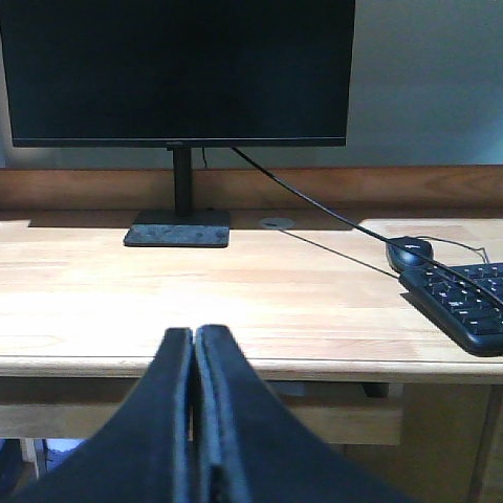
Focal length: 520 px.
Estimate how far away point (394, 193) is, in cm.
102.5
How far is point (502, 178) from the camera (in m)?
1.01
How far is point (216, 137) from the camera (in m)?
0.84
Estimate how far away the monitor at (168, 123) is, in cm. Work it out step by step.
Real span ~ 53.8 cm
Edge pixels: (11, 123), (346, 123)
Apparent span = 346 - 11 = 335 px
Distance = focal length * real span / apparent span = 520 * 53.8 / 335 = 83.5 cm
